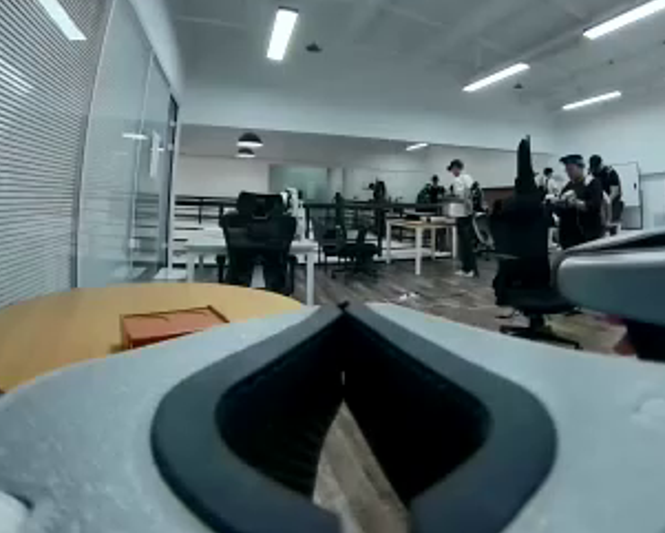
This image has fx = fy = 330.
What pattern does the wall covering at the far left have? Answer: Thin horizontal lines
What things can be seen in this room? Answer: There are tables, office chairs, several people, ceiling lights, a glass partition and a flat reddish item.
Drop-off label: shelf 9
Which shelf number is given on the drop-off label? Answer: Shelf 9
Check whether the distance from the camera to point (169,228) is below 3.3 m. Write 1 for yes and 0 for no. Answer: 0
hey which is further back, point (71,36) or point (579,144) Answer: I'd go with point (579,144).
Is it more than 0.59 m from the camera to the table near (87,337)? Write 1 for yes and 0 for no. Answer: 1
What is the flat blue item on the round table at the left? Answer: The flat item on that table is reddish-orange, not blue.
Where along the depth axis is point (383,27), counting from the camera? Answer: It's 3.89 m away.
